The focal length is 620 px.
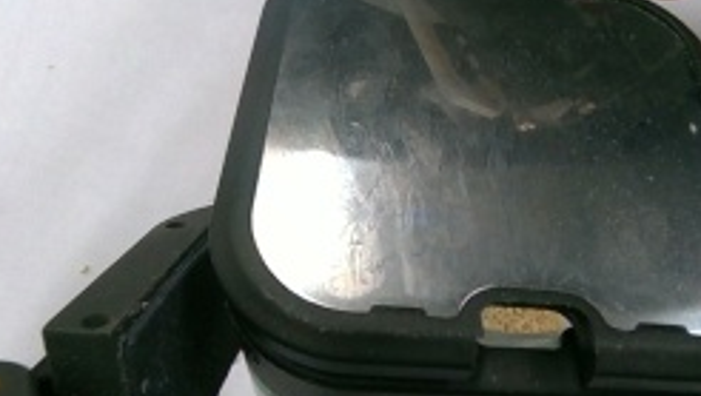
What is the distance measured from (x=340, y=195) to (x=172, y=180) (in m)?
0.126

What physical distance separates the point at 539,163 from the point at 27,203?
0.509 feet

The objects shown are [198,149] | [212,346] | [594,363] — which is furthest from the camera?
[198,149]

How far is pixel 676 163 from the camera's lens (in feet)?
0.252

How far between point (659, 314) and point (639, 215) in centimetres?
1.3

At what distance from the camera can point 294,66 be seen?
84 millimetres

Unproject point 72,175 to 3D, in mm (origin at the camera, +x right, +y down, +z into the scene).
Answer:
(-79, -6, 189)

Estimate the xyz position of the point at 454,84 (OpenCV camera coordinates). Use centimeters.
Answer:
(1.4, -1.5, 8.3)

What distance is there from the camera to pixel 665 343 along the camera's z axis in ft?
0.207

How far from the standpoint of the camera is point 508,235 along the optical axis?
7.0cm

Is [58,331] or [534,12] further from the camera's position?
[534,12]

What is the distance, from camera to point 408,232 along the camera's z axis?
7.0 centimetres

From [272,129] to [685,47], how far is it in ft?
0.205

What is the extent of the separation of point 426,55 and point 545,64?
1.7 centimetres

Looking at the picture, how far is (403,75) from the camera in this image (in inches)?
3.30

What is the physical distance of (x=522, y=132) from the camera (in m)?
0.079

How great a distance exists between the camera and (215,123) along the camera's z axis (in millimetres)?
202

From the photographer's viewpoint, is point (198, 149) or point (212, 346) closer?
point (212, 346)

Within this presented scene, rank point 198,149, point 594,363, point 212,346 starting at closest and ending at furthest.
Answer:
1. point 594,363
2. point 212,346
3. point 198,149

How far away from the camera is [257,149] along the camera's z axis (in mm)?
77

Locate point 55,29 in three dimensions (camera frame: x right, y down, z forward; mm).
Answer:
(-99, -57, 225)
